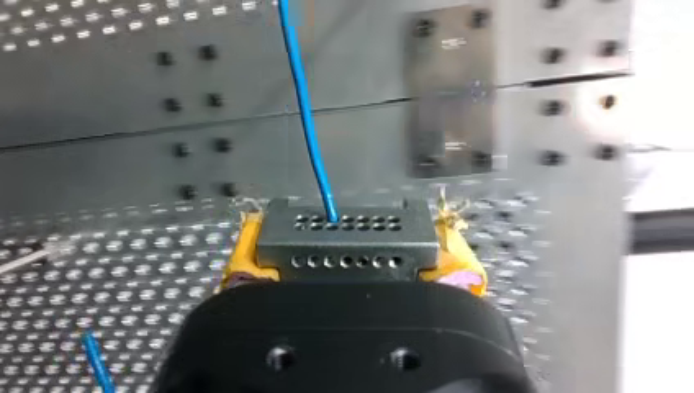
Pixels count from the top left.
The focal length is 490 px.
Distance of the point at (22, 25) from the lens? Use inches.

Approximately 13.7 inches.

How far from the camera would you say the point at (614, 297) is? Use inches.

The camera is 12.5 inches from the point at (614, 297).

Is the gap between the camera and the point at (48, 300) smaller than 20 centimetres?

No

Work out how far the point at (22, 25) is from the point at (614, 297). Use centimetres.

About 44.5 centimetres apart.

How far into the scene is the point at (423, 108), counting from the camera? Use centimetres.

The depth is 30.9 centimetres.

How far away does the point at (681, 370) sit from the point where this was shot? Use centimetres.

35.7 centimetres.

